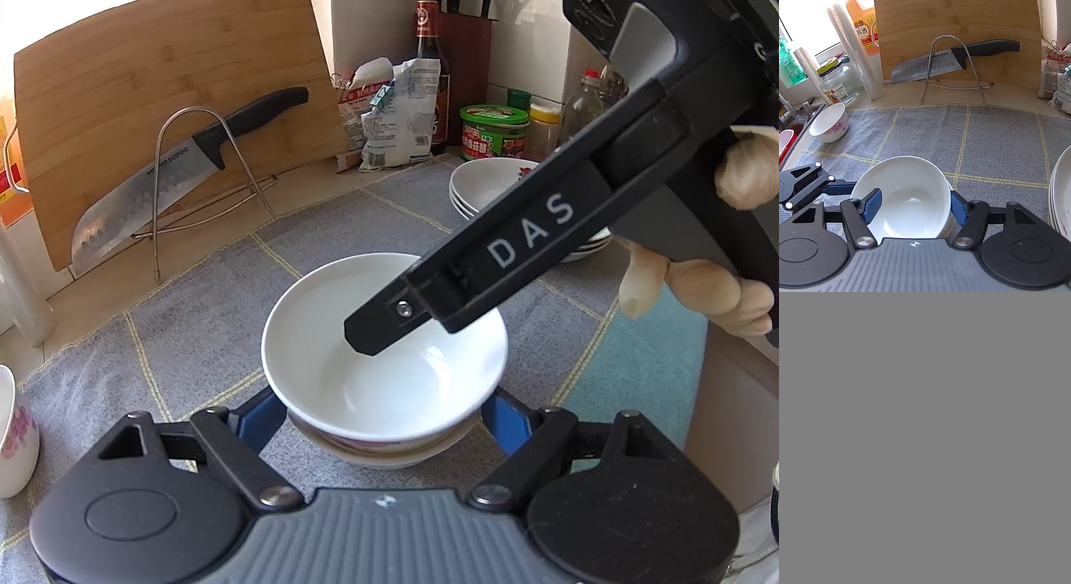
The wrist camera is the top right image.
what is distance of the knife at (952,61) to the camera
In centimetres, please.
29.1 cm
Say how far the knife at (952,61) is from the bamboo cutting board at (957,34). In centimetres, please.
5.8 cm
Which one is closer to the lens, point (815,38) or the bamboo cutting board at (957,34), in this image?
The bamboo cutting board at (957,34)
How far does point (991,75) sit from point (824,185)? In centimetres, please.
32.2 cm
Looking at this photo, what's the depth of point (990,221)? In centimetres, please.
8.4 cm
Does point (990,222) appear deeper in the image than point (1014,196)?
No
